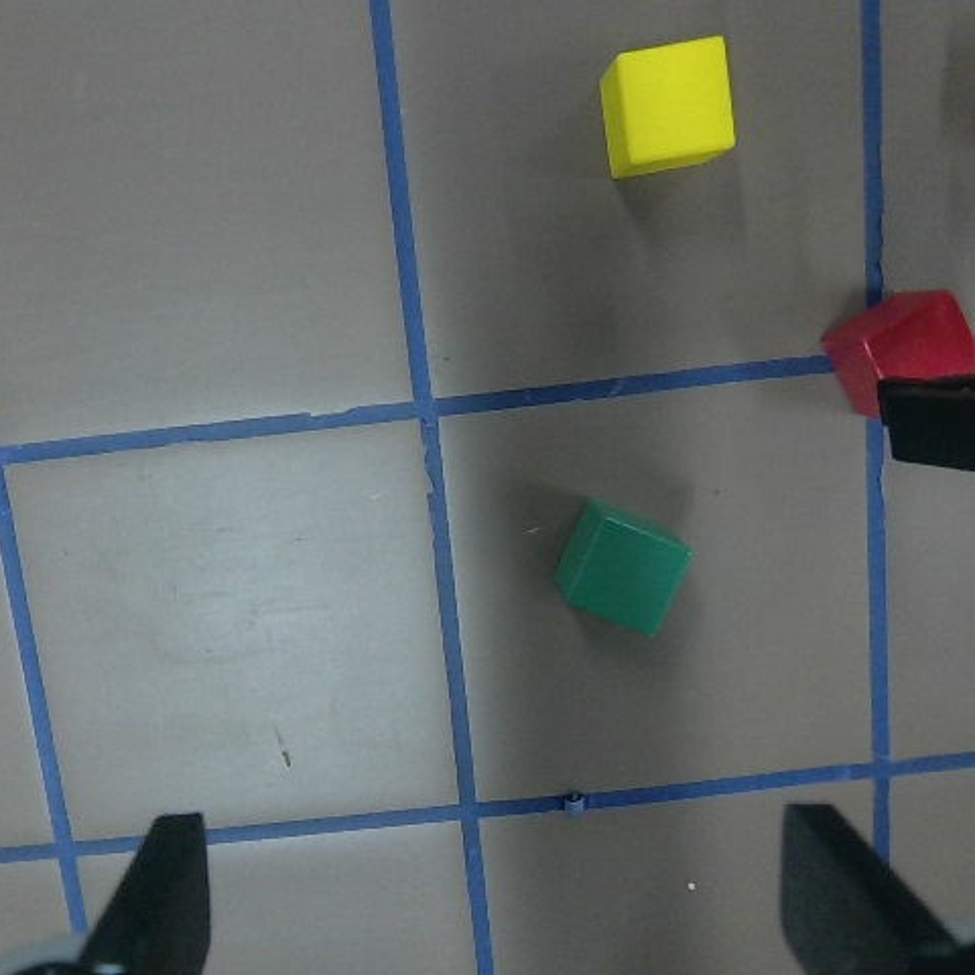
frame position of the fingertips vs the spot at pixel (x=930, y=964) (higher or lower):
Higher.
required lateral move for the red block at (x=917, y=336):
Right.
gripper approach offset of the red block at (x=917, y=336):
30 cm.
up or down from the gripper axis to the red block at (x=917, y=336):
Up.
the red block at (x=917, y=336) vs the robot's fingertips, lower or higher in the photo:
Higher.
